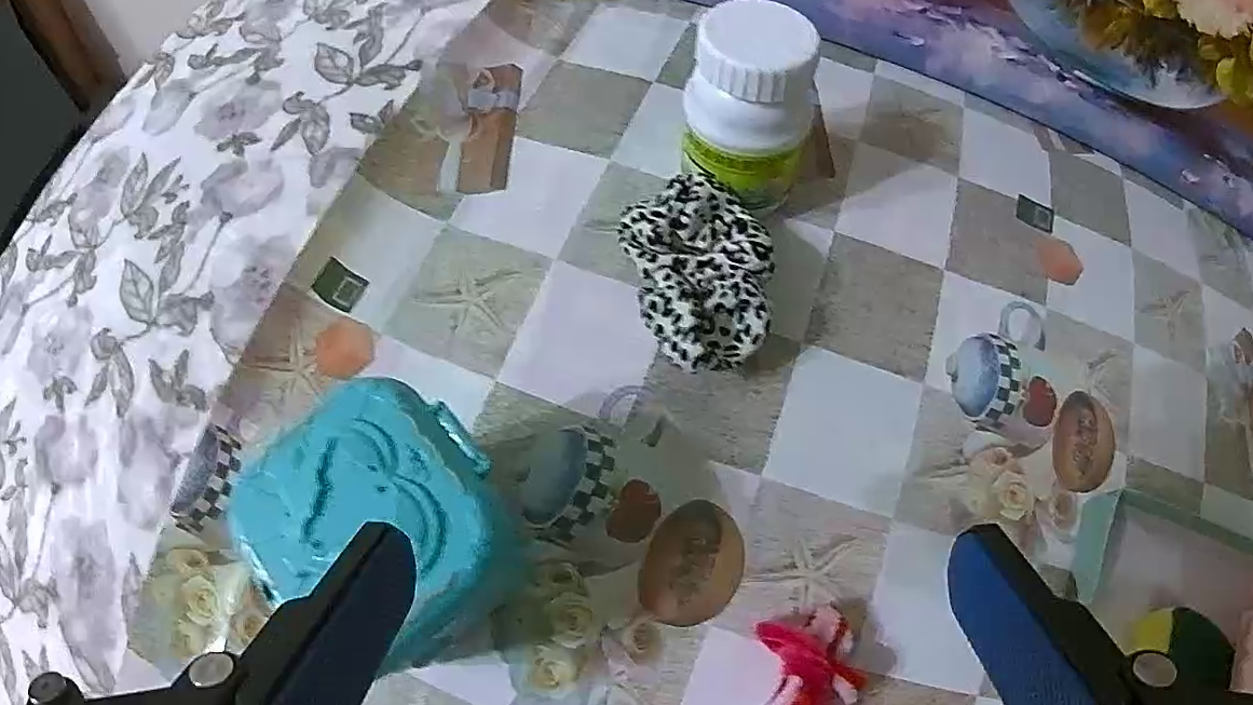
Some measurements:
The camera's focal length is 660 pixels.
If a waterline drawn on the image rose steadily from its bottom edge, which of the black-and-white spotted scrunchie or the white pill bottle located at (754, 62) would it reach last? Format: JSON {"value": "the white pill bottle"}
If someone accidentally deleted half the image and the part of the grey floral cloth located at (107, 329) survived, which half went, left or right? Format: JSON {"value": "right"}
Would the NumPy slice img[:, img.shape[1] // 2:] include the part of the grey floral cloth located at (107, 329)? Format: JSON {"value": "no"}
